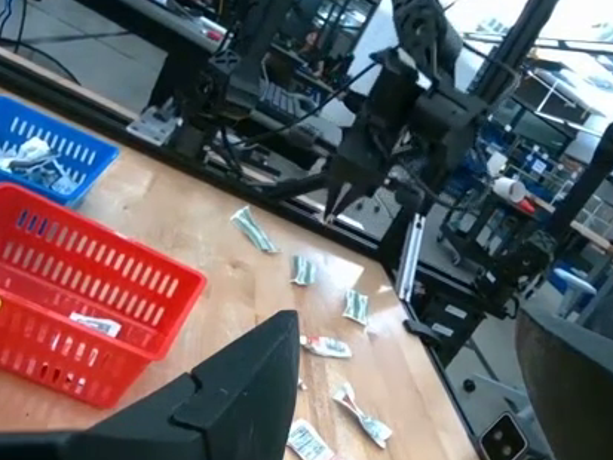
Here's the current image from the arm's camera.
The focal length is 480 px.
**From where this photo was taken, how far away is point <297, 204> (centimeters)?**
80.4 cm.

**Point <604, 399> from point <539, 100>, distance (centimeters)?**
421.1 cm.

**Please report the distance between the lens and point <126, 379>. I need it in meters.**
0.277 m.

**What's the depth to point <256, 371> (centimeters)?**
7.6 cm.

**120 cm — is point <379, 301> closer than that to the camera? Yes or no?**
Yes.

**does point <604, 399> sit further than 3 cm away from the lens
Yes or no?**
Yes.

